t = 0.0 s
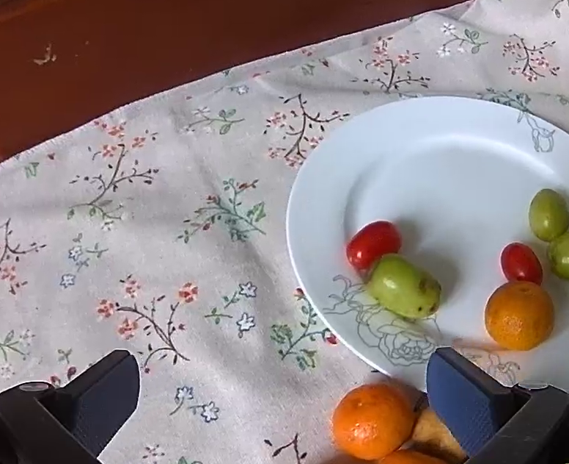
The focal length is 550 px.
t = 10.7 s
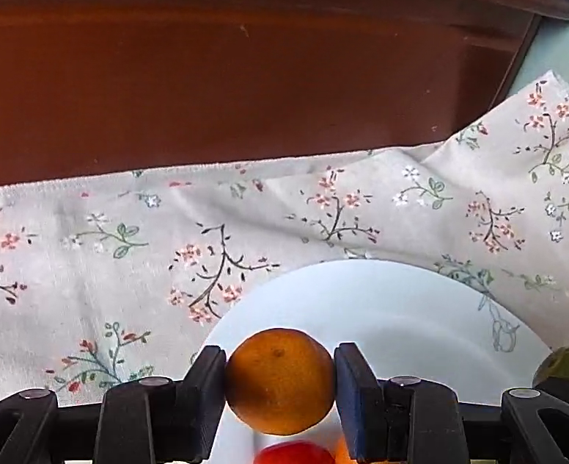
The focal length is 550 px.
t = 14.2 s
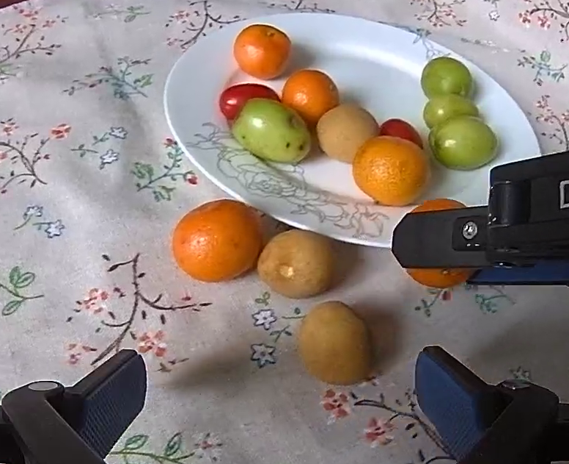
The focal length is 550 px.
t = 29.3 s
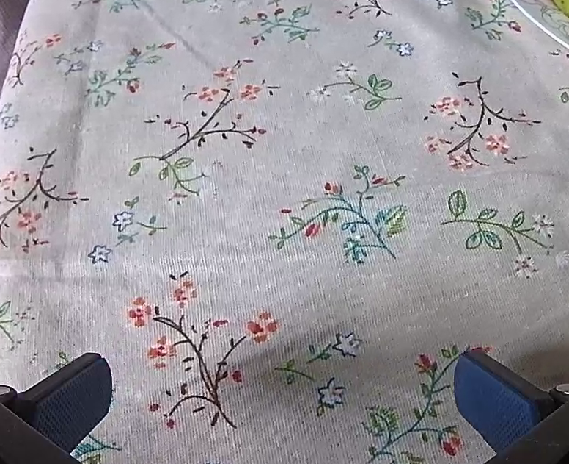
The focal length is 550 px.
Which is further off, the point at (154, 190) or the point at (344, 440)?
the point at (154, 190)
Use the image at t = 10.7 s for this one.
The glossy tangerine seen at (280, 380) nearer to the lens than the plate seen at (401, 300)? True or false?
true
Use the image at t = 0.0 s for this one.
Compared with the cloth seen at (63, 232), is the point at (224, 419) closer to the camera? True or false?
true
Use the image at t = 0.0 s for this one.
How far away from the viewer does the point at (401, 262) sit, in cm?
about 24.6 cm
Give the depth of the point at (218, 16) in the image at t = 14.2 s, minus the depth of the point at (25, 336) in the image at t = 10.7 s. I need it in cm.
12.8 cm
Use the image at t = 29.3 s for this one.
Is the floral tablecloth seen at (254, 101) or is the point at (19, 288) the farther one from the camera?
the floral tablecloth seen at (254, 101)
